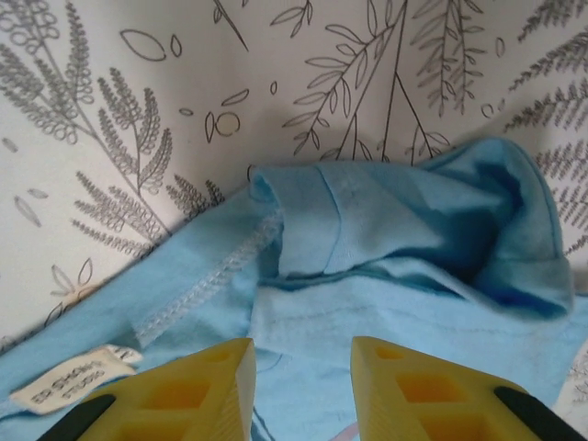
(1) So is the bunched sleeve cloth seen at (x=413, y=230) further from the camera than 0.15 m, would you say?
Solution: No.
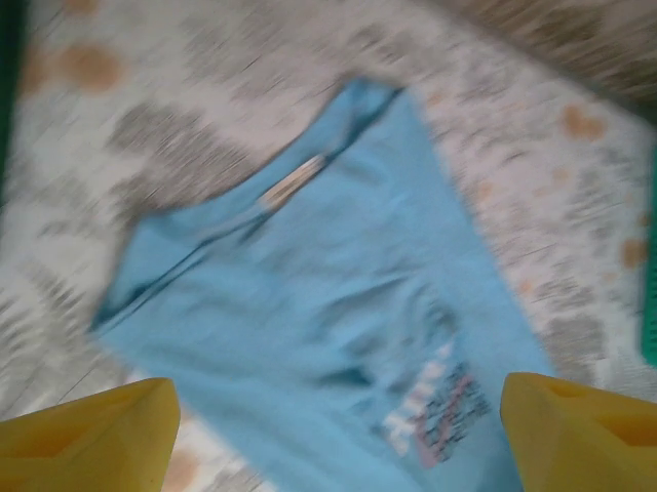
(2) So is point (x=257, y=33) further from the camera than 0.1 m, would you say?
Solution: Yes.
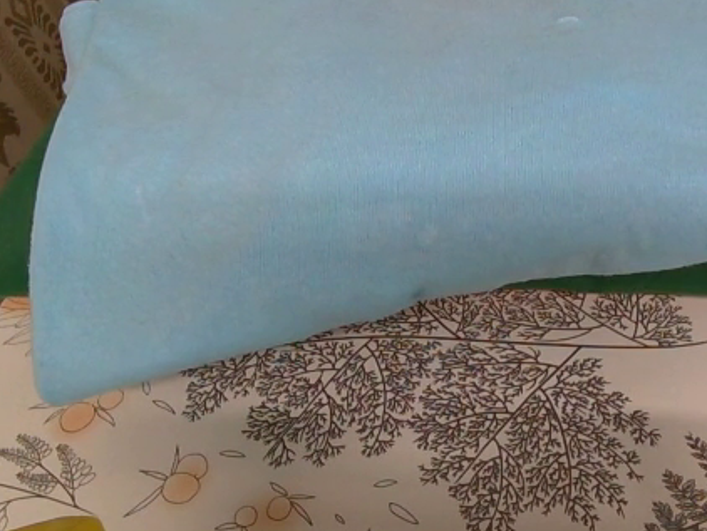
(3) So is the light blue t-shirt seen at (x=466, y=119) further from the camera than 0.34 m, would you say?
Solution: No.
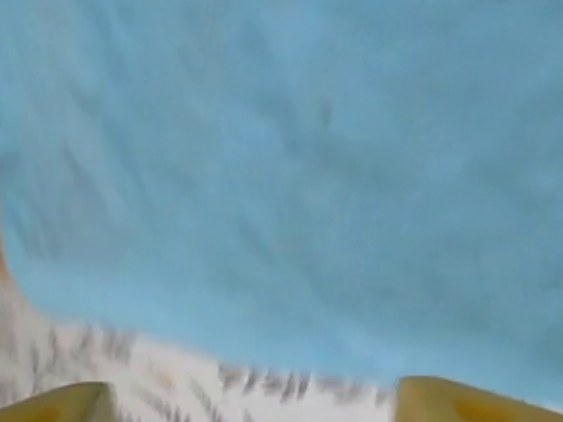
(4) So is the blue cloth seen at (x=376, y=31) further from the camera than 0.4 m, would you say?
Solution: No.
